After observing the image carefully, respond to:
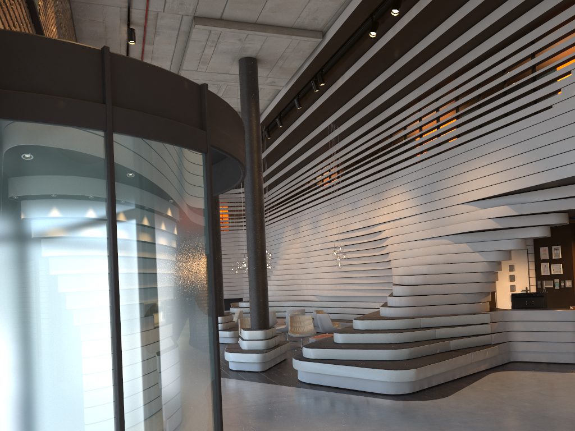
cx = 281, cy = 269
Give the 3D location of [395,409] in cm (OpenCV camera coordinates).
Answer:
(139, 172, 606)

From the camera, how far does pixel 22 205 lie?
2.10 m

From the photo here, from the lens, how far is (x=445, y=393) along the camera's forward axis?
6751 mm

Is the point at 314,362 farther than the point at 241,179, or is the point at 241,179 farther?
the point at 314,362

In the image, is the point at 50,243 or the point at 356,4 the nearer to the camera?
the point at 50,243

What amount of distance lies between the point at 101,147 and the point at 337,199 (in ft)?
39.6

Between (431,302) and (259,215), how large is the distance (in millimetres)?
3568

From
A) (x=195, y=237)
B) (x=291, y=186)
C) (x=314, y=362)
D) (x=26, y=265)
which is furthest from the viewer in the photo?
(x=291, y=186)

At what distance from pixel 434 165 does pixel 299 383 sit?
5.06 metres

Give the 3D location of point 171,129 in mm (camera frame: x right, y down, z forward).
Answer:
(-566, -715, 2542)

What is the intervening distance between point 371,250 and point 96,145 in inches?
438

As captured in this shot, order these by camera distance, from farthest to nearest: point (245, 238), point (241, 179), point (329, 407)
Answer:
point (245, 238) > point (329, 407) > point (241, 179)

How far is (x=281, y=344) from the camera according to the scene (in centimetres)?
989

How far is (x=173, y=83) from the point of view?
8.55ft

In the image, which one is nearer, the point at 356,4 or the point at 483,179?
the point at 356,4

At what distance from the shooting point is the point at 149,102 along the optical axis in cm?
248

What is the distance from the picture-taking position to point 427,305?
8.81m

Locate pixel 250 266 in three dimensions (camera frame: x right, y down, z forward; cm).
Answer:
(-60, -5, 958)

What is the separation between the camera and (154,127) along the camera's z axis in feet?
8.08

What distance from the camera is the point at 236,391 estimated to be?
7459 millimetres

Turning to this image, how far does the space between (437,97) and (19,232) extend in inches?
361

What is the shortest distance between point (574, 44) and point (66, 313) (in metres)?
7.52

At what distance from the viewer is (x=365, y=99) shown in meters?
11.1
